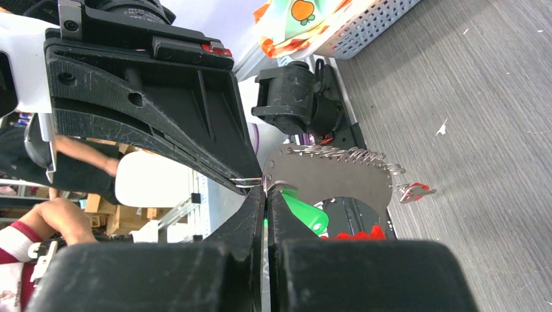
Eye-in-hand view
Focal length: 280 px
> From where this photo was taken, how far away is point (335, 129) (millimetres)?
About 441 millimetres
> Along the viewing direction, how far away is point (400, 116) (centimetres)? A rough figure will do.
About 38 centimetres
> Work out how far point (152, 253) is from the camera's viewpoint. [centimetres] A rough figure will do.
About 3 centimetres
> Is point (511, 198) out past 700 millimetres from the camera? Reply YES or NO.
NO
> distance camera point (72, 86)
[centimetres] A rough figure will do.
About 14 centimetres
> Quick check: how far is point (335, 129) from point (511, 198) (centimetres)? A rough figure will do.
About 23 centimetres
